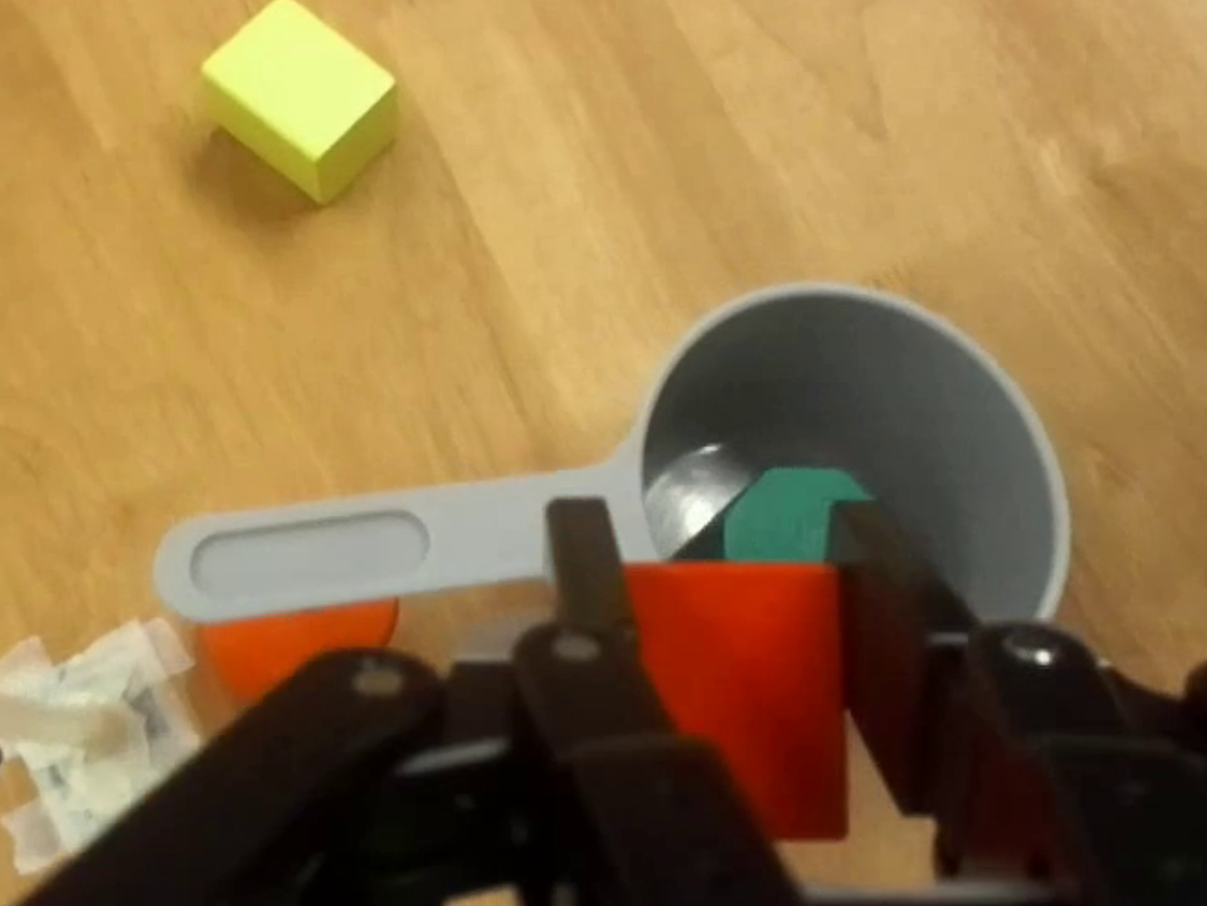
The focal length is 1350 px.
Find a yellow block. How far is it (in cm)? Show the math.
Location: (300, 92)
Edge pixels: (228, 40), (376, 156)
Apparent size = √((376 - 228)² + (156 - 40)²) = 188 px
Physical size ≈ 4.1 cm
Distance from the camera = focal length × physical size / apparent size = 1350 × 4.1 / 188 = 29.4 cm
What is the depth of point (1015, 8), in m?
0.377
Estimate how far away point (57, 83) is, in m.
0.320
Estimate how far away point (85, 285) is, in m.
0.303
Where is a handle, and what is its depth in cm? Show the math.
Location: (399, 543)
Edge pixels: (154, 576), (642, 511)
Apparent size = √((642 - 154)² + (576 - 511)²) = 492 px
Physical size ≈ 8.6 cm
Distance from the camera = focal length × physical size / apparent size = 1350 × 8.6 / 492 = 23.6 cm
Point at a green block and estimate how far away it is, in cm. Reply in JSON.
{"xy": [774, 530], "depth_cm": 26.2}
